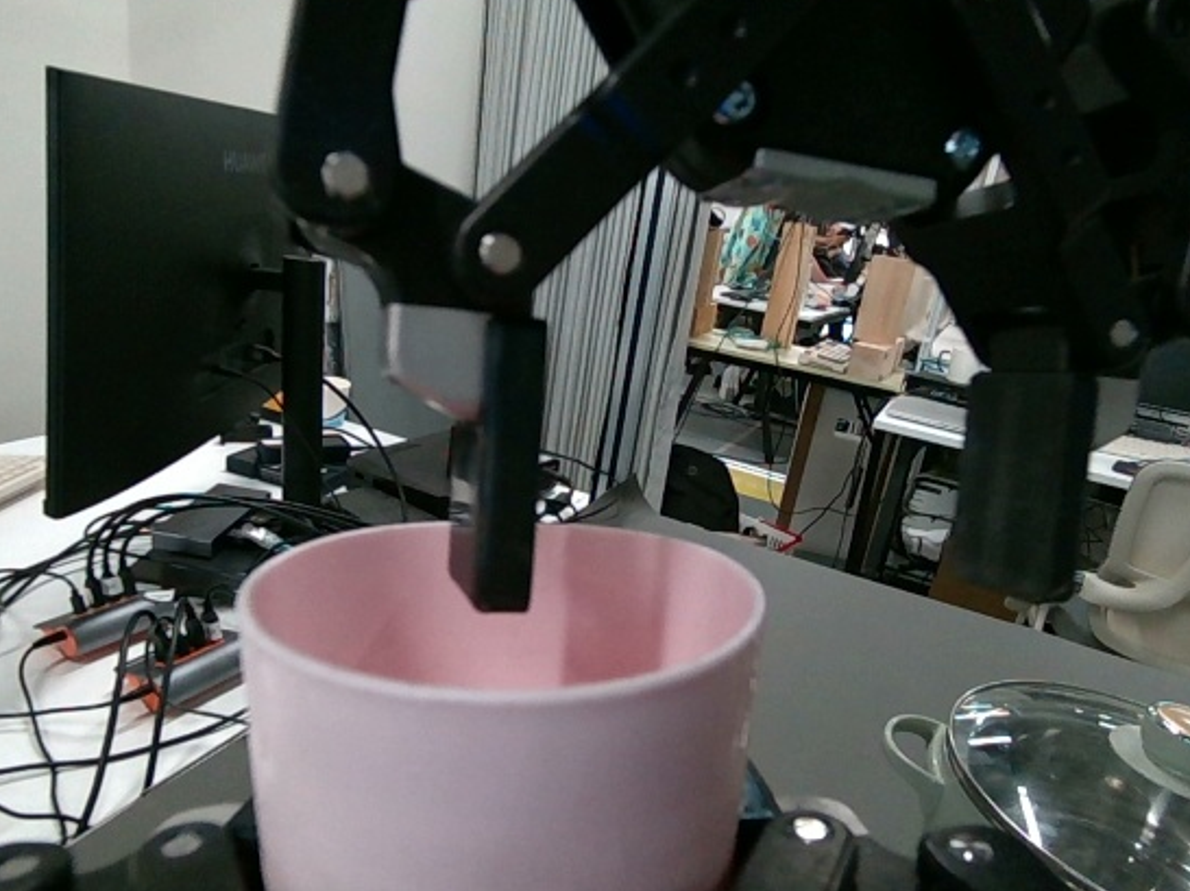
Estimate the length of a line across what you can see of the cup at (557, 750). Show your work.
True span: about 5.7 cm
Edges: (251, 750), (744, 750)
Span in the image = 744 - 251 = 493 px
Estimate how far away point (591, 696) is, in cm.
8.2
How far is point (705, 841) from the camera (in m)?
0.098
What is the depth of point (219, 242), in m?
0.779
